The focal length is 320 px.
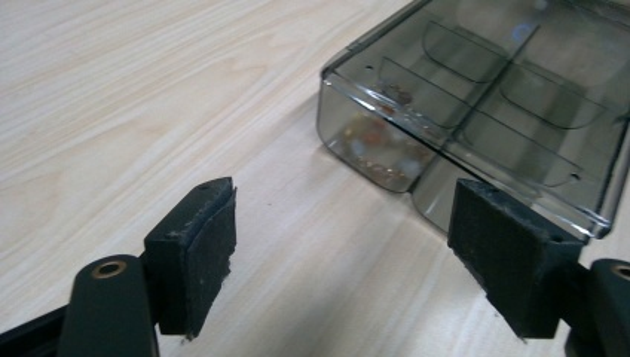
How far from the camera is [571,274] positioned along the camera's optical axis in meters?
0.066

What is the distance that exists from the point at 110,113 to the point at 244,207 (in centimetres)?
10.0

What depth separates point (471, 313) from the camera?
0.466ft

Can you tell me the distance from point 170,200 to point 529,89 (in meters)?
0.249

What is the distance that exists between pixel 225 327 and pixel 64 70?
18.8 centimetres

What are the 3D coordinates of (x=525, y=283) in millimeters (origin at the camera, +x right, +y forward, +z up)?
(46, 70, -23)

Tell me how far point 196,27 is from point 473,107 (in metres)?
0.204

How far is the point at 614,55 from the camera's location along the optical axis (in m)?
0.220

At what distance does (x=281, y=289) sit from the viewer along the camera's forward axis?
0.140 meters

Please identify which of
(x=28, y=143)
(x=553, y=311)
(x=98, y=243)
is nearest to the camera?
(x=553, y=311)

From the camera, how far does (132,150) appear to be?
171 millimetres

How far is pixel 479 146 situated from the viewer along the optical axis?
0.196m

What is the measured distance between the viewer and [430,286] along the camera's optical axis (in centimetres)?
14.7

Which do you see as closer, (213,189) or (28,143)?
(213,189)

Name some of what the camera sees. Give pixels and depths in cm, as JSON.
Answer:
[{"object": "box", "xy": [476, 97], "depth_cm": 22.1}]

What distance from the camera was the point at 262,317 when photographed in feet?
0.435

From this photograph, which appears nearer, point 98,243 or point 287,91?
point 98,243

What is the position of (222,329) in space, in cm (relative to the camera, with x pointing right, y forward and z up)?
(-3.7, 12.9, -6.0)
